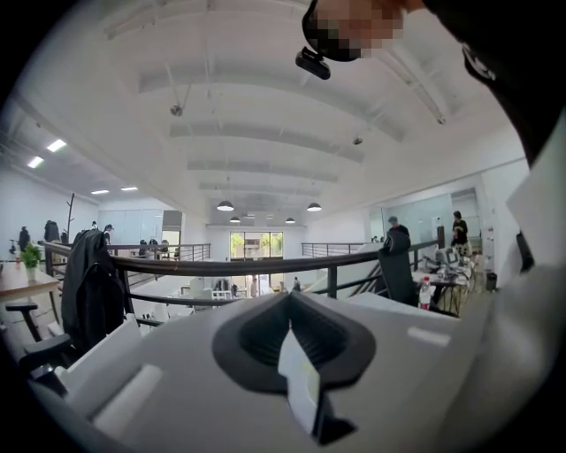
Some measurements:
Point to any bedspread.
not found
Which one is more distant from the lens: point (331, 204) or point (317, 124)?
point (331, 204)
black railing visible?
yep
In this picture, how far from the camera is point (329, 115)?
7.3 feet
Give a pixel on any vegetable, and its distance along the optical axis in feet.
vegetable not found
